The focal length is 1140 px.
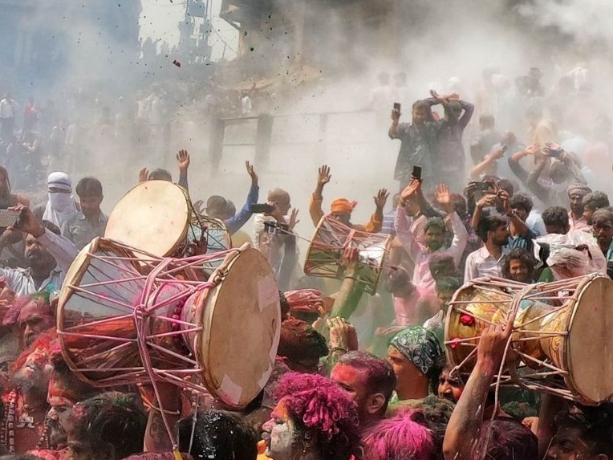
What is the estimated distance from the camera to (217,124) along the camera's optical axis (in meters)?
20.1

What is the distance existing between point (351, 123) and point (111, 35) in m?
18.6

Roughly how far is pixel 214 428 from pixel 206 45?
119 ft

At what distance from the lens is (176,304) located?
3.58 meters

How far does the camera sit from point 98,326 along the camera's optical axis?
12.1ft

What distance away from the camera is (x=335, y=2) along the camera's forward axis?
27.4m

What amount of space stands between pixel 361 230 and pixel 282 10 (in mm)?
21498

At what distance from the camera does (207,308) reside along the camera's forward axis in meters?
3.29

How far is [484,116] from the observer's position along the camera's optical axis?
578 inches

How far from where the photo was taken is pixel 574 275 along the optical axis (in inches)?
210

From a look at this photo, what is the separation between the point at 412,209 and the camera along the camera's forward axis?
337 inches

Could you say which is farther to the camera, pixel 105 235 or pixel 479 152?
pixel 479 152

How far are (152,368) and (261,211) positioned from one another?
5686 millimetres

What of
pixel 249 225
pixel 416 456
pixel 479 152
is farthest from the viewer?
pixel 479 152

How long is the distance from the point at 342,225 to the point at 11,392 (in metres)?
3.78

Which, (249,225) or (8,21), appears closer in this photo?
(249,225)

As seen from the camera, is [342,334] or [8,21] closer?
[342,334]

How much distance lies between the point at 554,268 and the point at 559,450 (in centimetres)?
169

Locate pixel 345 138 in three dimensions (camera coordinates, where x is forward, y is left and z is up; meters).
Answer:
(17.93, -0.62, 1.44)

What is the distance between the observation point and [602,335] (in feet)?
12.9

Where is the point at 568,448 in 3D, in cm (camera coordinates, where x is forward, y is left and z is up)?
(386, -89, -74)

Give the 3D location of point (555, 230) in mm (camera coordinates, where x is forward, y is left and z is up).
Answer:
(7004, -1538, -5)

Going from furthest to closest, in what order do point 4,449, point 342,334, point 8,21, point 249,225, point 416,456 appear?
point 8,21
point 249,225
point 342,334
point 4,449
point 416,456
